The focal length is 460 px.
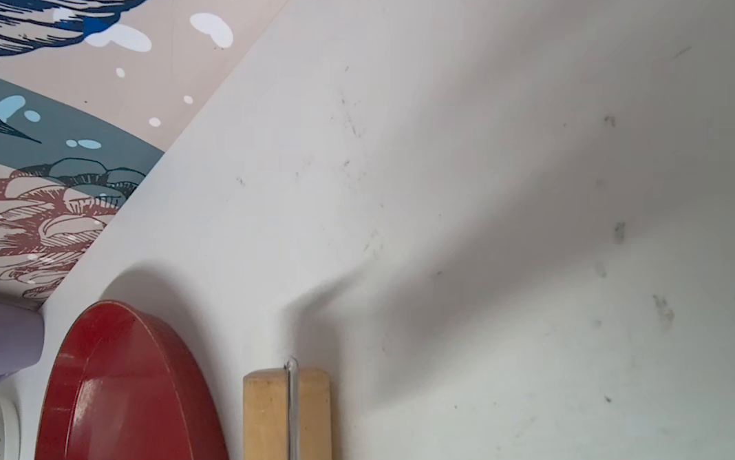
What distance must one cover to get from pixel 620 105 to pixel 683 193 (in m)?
0.033

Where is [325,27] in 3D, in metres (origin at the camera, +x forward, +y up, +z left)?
(0.257, 0.100, 0.024)

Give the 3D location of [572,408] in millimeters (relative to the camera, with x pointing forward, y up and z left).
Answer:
(149, -53, -64)

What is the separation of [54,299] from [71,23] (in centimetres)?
33.7

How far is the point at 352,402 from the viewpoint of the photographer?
205 mm

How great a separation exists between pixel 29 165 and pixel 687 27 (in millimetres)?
421

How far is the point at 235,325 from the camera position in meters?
0.271

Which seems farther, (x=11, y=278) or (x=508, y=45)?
(x=11, y=278)

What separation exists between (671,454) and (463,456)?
0.063 m

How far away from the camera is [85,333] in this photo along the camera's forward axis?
373 mm

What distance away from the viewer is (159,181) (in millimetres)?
361

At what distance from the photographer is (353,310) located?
214 mm

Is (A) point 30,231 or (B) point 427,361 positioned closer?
(B) point 427,361

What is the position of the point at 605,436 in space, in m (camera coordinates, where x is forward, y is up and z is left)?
(0.142, -0.058, -0.071)

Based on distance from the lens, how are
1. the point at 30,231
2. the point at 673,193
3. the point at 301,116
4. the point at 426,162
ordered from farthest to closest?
the point at 30,231 → the point at 301,116 → the point at 426,162 → the point at 673,193

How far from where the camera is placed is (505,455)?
159 mm

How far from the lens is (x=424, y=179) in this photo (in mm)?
201

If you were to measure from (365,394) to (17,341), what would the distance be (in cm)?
48.0

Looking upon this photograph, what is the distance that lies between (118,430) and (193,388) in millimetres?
138

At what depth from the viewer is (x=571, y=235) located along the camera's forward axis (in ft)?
0.528

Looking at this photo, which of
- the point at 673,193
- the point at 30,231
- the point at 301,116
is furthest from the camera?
the point at 30,231

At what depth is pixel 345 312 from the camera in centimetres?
21.7

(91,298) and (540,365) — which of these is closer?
(540,365)
